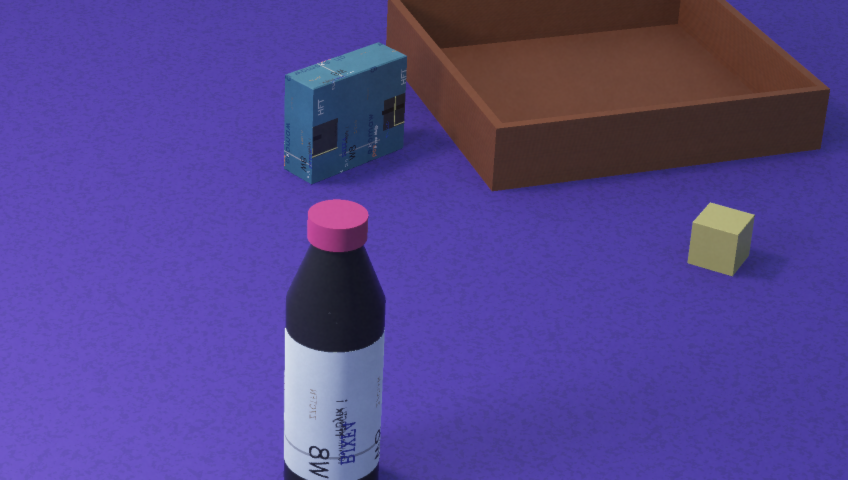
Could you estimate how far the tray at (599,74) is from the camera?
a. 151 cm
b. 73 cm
a
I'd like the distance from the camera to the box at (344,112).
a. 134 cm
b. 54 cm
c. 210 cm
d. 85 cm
a
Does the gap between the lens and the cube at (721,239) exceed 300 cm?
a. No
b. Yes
a
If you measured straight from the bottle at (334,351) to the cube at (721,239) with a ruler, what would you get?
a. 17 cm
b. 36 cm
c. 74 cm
b
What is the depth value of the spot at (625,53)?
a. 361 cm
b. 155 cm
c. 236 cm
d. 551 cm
b
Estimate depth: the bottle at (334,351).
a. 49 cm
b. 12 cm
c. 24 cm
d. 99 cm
d
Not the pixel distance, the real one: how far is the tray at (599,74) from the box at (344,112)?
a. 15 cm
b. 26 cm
b
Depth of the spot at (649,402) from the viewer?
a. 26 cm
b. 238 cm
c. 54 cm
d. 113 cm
d
